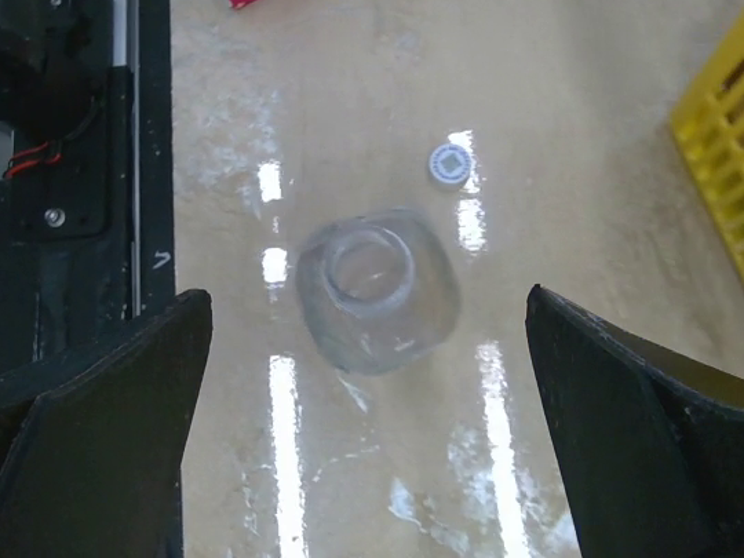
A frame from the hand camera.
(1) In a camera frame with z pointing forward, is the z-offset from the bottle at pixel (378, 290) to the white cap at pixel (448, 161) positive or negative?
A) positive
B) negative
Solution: A
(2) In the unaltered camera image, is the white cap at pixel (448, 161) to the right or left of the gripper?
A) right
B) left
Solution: A
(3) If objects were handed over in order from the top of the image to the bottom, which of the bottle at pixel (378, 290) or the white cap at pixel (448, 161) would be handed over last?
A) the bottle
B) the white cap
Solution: A
